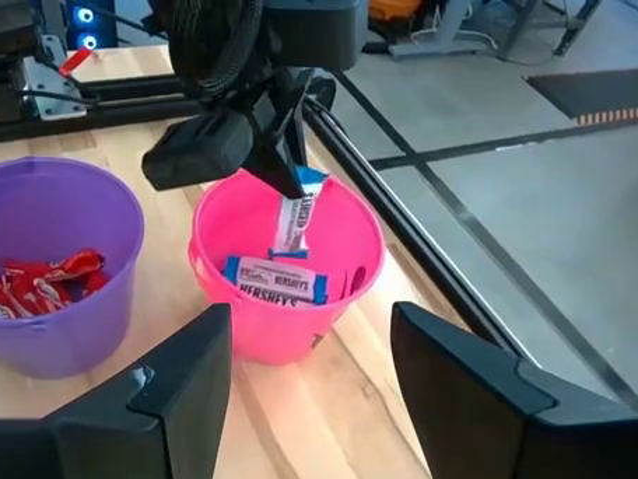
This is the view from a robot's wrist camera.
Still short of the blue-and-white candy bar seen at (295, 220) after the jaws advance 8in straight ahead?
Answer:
yes
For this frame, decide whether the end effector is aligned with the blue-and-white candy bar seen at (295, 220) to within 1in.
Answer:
no
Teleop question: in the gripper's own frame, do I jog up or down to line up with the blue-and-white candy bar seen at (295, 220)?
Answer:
down
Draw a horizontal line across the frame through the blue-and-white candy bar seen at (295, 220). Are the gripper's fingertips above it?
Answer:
no
